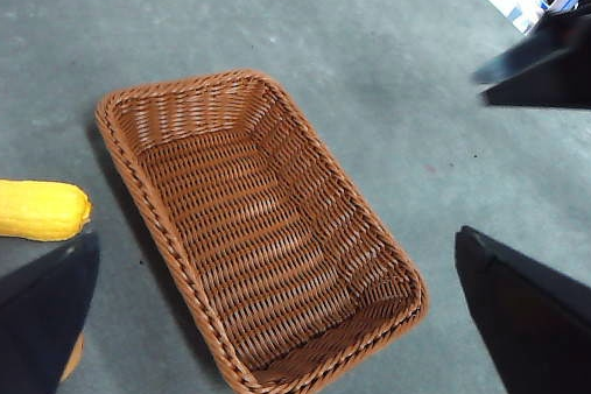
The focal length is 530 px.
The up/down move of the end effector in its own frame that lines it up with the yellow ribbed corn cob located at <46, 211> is 121 mm down.
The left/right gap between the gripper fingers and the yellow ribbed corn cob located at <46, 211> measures 177 mm left.
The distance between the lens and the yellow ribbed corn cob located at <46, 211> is 404 mm.
